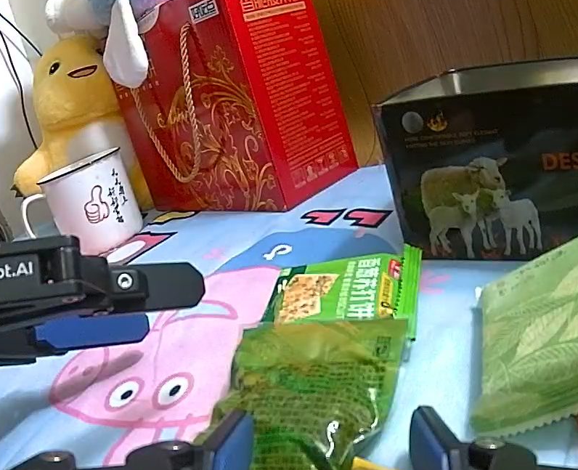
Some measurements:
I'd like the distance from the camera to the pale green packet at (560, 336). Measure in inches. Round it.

6 in.

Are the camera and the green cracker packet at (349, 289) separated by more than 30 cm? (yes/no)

No.

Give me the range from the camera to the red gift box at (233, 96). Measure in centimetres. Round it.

42 cm.

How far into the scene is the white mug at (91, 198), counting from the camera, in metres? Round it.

0.48 m.

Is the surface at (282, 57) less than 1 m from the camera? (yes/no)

Yes.

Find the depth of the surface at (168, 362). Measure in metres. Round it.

0.26 m.

